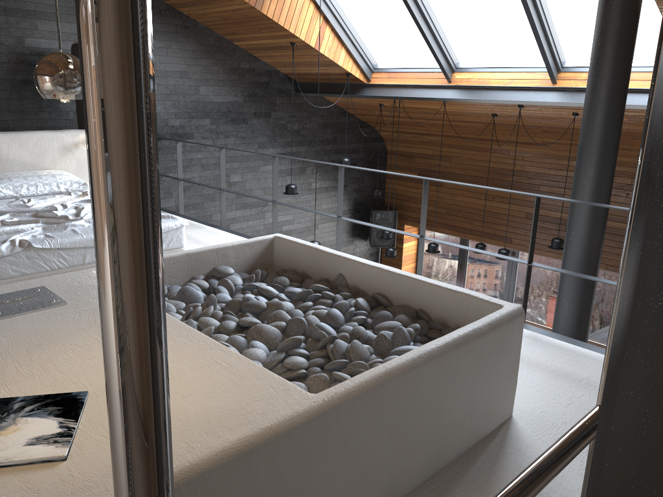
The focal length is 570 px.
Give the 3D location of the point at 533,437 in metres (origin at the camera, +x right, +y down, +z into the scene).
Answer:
(0.95, 0.89, 2.69)

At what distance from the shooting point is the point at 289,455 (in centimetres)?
174

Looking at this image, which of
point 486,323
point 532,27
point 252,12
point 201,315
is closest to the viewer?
point 486,323

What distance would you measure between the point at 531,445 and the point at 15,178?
429 cm

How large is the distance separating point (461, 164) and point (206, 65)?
14.3 ft

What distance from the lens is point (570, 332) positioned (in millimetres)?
4578

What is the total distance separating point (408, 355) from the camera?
217cm

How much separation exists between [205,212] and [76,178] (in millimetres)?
3129

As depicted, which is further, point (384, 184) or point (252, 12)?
point (384, 184)

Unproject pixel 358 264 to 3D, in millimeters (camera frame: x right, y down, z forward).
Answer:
(158, 100, 3374)

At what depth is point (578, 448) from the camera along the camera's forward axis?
0.59m

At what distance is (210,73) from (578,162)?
5.10m

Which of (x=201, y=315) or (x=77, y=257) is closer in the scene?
(x=201, y=315)

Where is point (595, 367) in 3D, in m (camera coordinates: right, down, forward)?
(1.57, 0.71, 3.42)

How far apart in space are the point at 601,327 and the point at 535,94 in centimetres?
431

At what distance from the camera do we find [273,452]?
1684 millimetres

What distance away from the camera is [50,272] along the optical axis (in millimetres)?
3458

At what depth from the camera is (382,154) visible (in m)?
10.5

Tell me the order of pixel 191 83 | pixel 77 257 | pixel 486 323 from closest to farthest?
pixel 486 323
pixel 77 257
pixel 191 83

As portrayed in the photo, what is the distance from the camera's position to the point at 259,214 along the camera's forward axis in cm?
874

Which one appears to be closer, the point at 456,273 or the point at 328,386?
the point at 328,386

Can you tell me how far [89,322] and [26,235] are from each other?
1.36 metres

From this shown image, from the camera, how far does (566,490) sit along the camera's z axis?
7.66 feet
